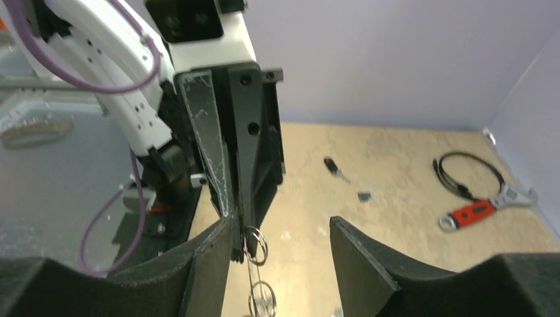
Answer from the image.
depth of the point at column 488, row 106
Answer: 29.9in
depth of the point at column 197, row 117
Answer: 7.5in
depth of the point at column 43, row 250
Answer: 19.4in
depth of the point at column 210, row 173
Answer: 7.2in
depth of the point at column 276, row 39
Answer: 25.2in
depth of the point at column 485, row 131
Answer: 31.3in
